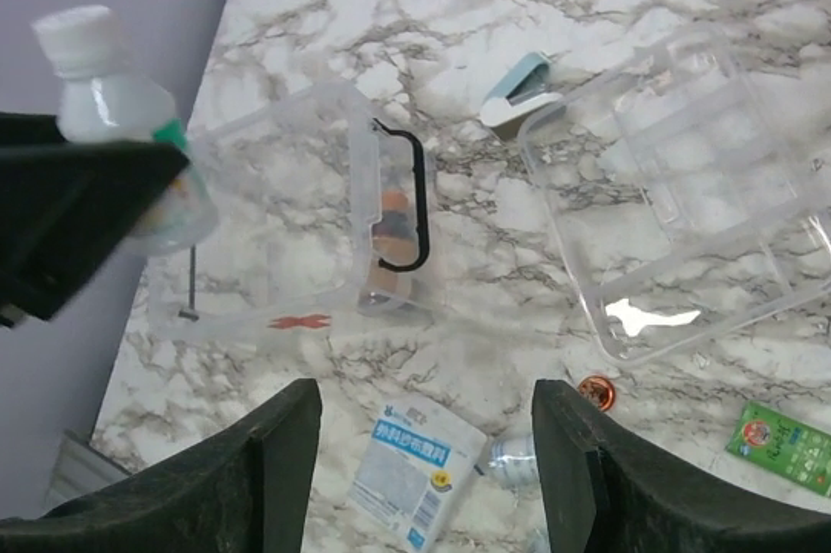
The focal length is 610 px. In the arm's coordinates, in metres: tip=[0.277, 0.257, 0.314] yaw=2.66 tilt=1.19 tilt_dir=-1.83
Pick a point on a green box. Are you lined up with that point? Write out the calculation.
Green box: pixel (793, 451)
Going straight down, the gripper lands at: (656, 439)
Gap right in the picture: about 0.079 m
Gap up in the picture: about -0.012 m
Picture right, in the arm's axes = (cos(yaw), sin(yaw)) = (cos(2.66), sin(2.66)) = (-0.886, 0.463)
Picture up, in the arm's axes = (-sin(yaw), cos(yaw)) = (-0.463, -0.886)
Move = gap right * picture right + gap up * picture up = 0.079 * (-0.886, 0.463) + (-0.012) * (-0.463, -0.886) = (-0.064, 0.047) m
Goal = tip + move = (0.277, 0.257) + (-0.064, 0.047) = (0.213, 0.304) m
Distance to move = sqrt((-0.064)^2 + 0.047^2) = 0.079 m
Lined up (within 0.02 m)? 0.079 >= 0.02, so no
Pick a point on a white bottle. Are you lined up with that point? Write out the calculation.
White bottle: pixel (111, 103)
Going straight down, the gripper lands at: (656, 439)
Gap right in the picture: about -0.140 m
Gap up in the picture: about 0.123 m
Picture right, in the arm's axes = (cos(yaw), sin(yaw)) = (cos(2.66), sin(2.66)) = (-0.886, 0.463)
Picture up, in the arm's axes = (-sin(yaw), cos(yaw)) = (-0.463, -0.886)
Move = gap right * picture right + gap up * picture up = -0.140 * (-0.886, 0.463) + 0.123 * (-0.463, -0.886) = (0.067, -0.174) m
Goal = tip + move = (0.277, 0.257) + (0.067, -0.174) = (0.344, 0.083) m
Distance to move = sqrt(0.067^2 + (-0.174)^2) = 0.186 m
Lined up (within 0.02 m)? 0.186 >= 0.02, so no
